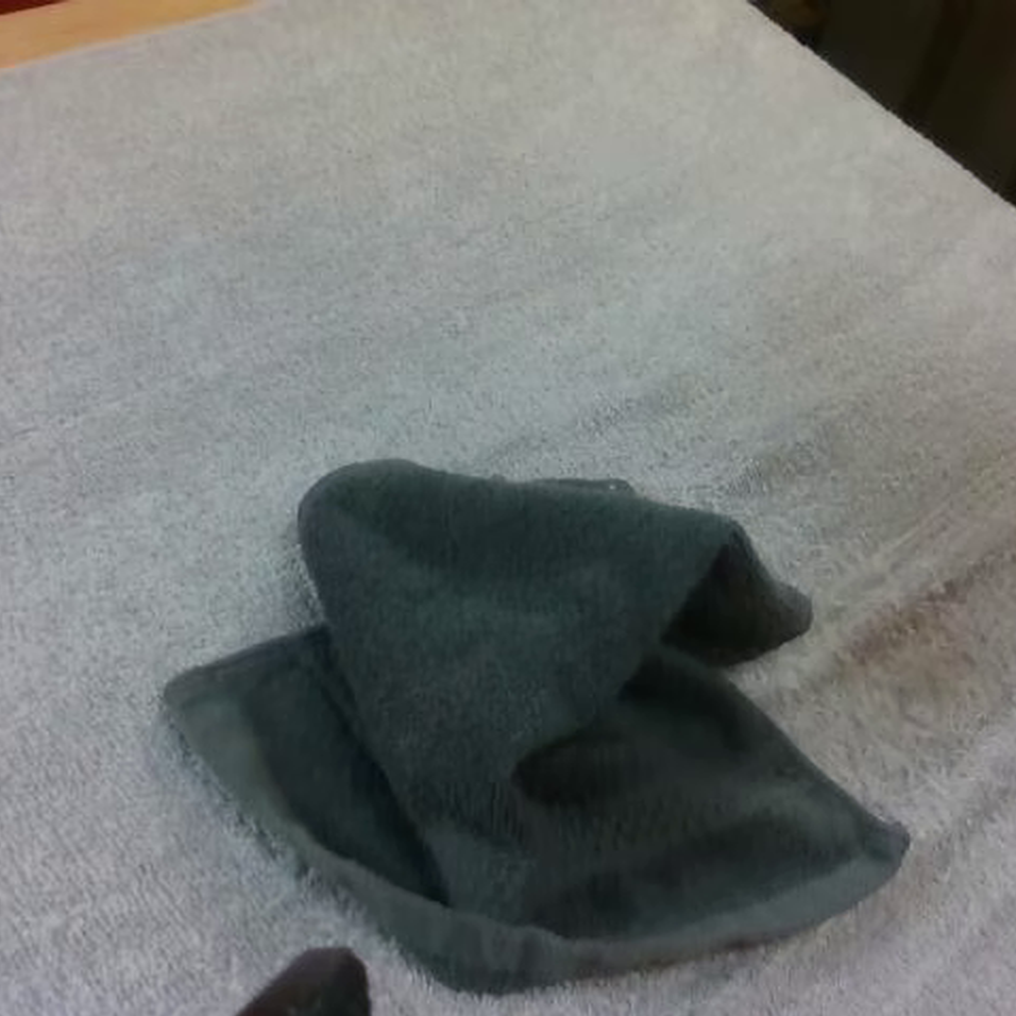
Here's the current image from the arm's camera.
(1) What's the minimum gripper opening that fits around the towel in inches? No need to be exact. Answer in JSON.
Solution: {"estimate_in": 7}
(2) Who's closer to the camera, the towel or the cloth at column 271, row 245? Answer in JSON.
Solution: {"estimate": "towel"}
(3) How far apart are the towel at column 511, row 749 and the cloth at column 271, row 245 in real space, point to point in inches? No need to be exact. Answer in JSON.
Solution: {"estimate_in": 8}
